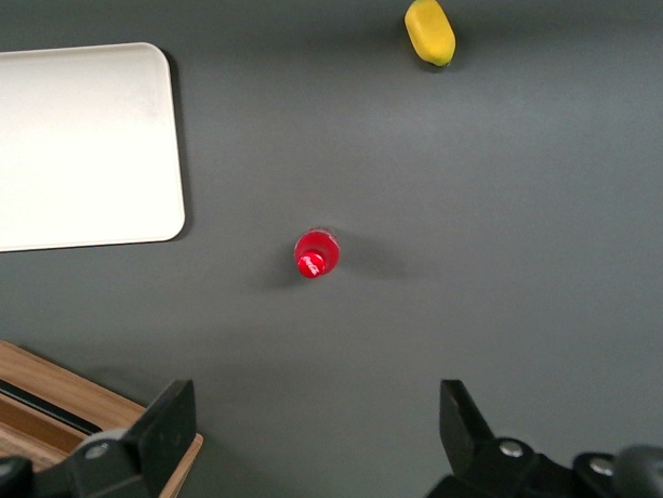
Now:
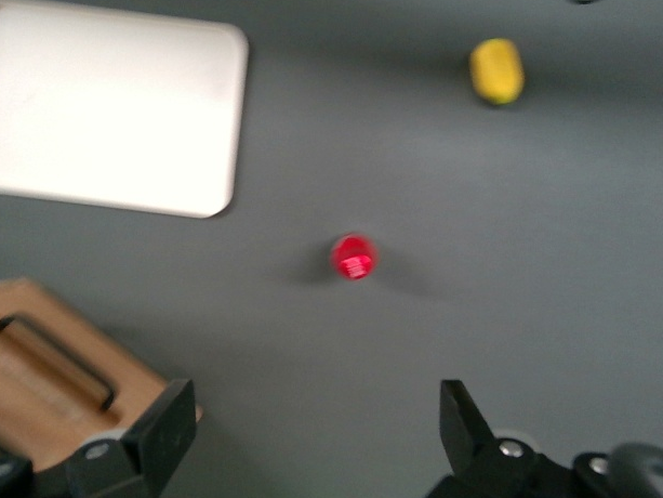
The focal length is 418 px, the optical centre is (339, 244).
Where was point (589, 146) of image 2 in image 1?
[543, 90]
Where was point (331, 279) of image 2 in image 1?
[304, 279]
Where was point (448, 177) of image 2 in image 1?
[402, 151]
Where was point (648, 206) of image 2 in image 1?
[615, 140]
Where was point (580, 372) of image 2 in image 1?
[578, 324]
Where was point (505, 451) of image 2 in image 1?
on the gripper
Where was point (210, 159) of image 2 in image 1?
[157, 182]
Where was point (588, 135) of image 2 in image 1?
[539, 79]
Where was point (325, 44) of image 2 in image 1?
[248, 41]
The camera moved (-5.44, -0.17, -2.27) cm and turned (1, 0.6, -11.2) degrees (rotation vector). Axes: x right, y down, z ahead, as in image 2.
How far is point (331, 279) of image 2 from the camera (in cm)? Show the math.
In image 1: (304, 279)
Lens distortion: small
Corrected for the turn = (304, 279) rotated by (-1, -0.6, 11.2) degrees = (293, 278)
Disparity in x = 293 − 331 = -38 px
Pixels from centre = 293 − 339 = -46 px
Depth = (focal length × move right − pixels from centre × move ahead) ÷ disparity = (418 × (-5.44) − (-46) × (-2.27)) ÷ (-38) = (-2273.92 − 104.42) ÷ (-38) = -2378.34 ÷ (-38) = 62.6 cm
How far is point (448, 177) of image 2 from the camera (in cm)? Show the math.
In image 1: (402, 151)
Lens distortion: small
Corrected for the turn = (402, 151) rotated by (-1, -0.6, 11.2) degrees = (413, 172)
Disparity in x = 413 − 448 = -35 px
Pixels from centre = 413 − 339 = 74 px
Depth = (focal length × move right − pixels from centre × move ahead) ÷ disparity = (418 × (-5.44) − 74 × (-2.27)) ÷ (-35) = (-2273.92 − (-167.98)) ÷ (-35) = -2105.94 ÷ (-35) = 60.2 cm
